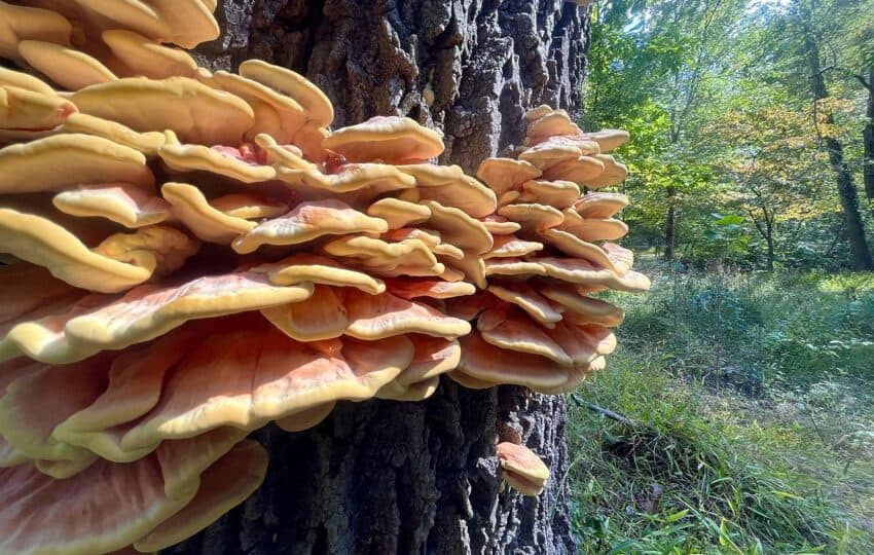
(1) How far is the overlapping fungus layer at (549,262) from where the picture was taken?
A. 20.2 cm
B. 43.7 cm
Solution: B.
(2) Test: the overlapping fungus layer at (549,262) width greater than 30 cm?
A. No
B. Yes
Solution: A.
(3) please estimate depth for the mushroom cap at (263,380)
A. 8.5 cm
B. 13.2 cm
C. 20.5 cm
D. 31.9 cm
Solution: D.
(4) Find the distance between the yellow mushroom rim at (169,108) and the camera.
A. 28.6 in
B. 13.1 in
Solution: B.
